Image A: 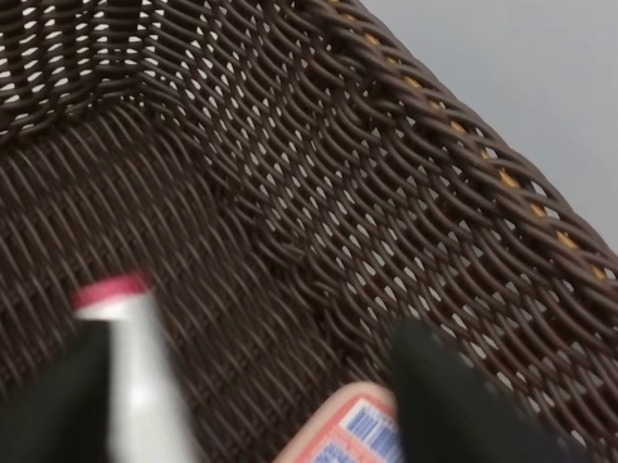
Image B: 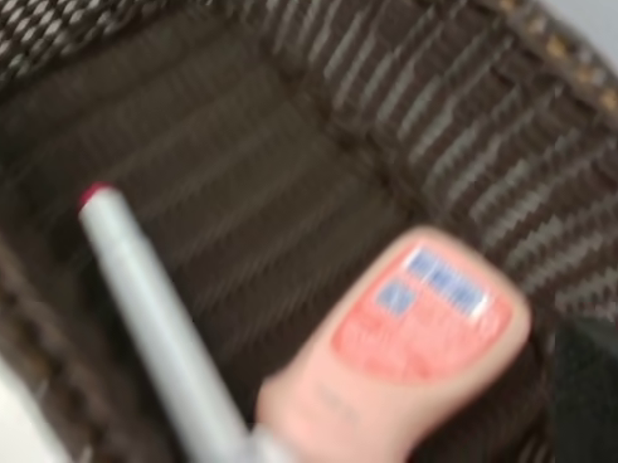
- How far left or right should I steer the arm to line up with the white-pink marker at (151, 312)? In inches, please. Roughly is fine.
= 1 left
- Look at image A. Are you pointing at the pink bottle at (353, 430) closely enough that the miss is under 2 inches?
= No.
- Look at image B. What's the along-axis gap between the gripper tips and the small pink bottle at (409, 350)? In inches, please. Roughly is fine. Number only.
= 4
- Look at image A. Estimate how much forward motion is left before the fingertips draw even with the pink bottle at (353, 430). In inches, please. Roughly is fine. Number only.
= 4
